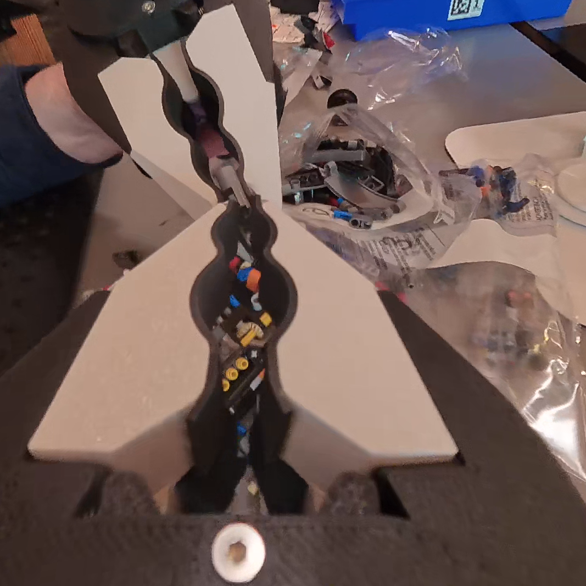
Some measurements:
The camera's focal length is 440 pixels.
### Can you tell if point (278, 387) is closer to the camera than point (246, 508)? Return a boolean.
true

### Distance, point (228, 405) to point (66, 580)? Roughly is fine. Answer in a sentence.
Point (66, 580) lies at a distance from point (228, 405) of about 0.20m.

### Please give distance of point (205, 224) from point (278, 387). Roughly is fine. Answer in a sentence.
Measured point to point, point (205, 224) and point (278, 387) are 0.05m apart.

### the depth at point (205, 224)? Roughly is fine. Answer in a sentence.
From the lens, point (205, 224) is about 0.11m away.

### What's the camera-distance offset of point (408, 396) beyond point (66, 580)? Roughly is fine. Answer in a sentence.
The distance from the camera to point (408, 396) exceeds that to point (66, 580) by 0.03m.

